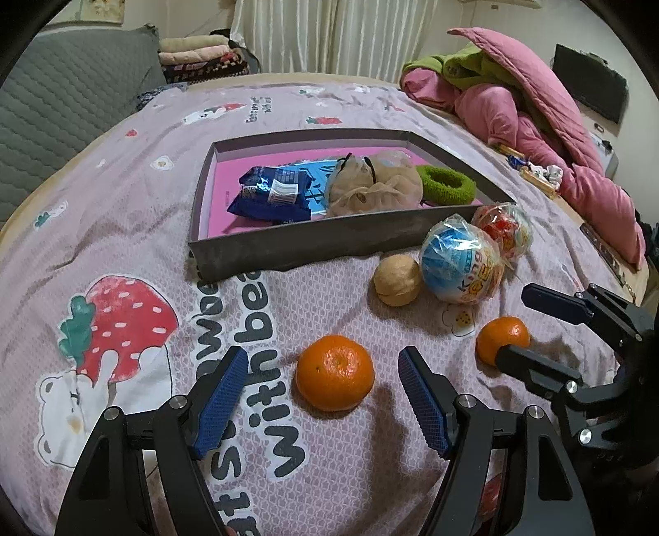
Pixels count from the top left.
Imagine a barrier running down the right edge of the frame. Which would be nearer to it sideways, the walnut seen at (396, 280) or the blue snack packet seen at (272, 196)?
The walnut
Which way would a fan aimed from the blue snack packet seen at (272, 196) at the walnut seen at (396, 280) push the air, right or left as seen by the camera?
Right
